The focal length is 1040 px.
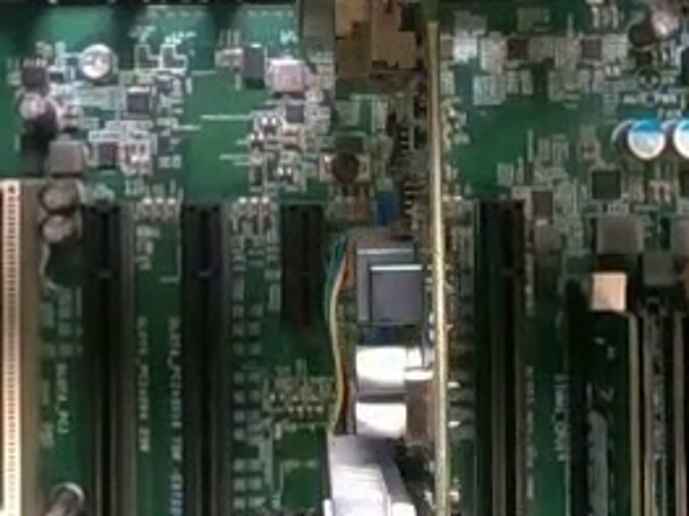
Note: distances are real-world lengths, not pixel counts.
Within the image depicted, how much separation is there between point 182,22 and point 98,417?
0.279 ft

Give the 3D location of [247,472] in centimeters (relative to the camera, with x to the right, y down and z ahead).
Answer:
(-2.1, 4.5, 22.2)

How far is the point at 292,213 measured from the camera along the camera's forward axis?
8.31 inches

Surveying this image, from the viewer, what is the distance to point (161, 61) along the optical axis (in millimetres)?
217

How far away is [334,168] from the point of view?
21.7cm

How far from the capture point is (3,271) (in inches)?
8.05

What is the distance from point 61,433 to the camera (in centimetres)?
22.0

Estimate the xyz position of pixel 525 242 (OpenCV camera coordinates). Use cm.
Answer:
(3.8, -0.4, 22.1)

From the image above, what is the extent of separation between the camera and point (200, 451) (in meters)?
0.216

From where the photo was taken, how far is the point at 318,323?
0.723 feet

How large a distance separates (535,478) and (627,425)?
0.113 ft

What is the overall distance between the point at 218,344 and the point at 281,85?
0.182ft

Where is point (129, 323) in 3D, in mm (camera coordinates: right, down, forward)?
(-45, 13, 216)

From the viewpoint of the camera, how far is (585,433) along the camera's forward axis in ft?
0.721

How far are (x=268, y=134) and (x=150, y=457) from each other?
7.3cm

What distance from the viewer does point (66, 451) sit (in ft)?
0.722

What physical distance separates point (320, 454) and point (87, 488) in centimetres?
5.0
